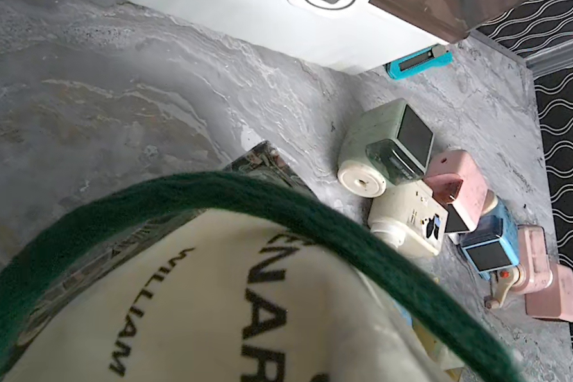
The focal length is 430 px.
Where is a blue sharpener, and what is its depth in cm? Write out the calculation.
Pixel: (488, 247)
Endpoints: (478, 222), (512, 265)
Size in the image = sqrt((512 - 478)^2 + (265 - 222)^2) = 55 px
True size ≈ 6.5 cm
Distance from the camera = focal length * true size / size in the image = 430 * 6.5 / 55 = 50.8 cm
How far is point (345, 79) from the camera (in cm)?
47.0
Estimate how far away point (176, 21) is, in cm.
34.1
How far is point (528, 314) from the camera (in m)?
0.672
